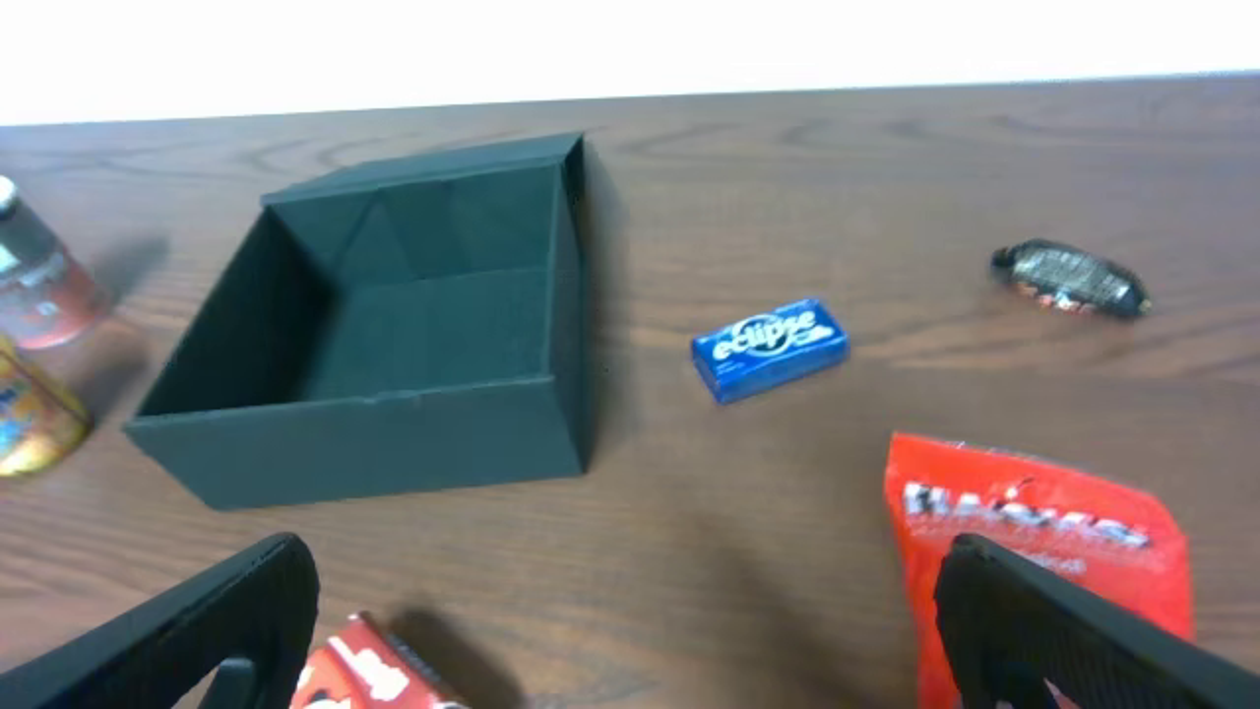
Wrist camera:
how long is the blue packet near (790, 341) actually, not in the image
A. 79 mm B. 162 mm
A.
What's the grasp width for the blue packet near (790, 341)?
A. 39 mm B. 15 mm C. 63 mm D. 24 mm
A.
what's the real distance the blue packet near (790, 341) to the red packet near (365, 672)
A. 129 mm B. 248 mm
B.
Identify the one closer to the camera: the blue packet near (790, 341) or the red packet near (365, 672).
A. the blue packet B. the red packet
B.
